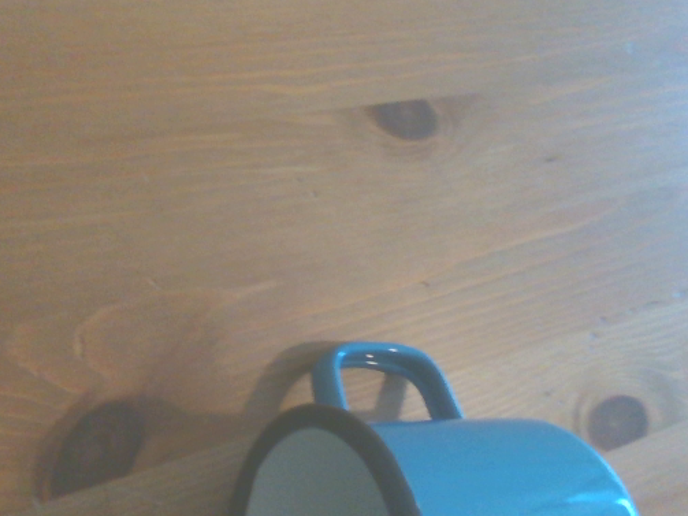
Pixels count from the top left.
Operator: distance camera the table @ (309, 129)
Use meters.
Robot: 0.256 meters
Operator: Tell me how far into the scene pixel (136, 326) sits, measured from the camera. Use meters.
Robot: 0.225 meters
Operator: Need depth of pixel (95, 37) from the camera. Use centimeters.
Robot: 22.6 centimeters
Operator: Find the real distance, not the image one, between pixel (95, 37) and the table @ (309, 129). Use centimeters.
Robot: 6.8 centimeters
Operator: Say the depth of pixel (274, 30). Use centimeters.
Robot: 25.2 centimeters
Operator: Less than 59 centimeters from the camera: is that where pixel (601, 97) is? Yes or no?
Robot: yes
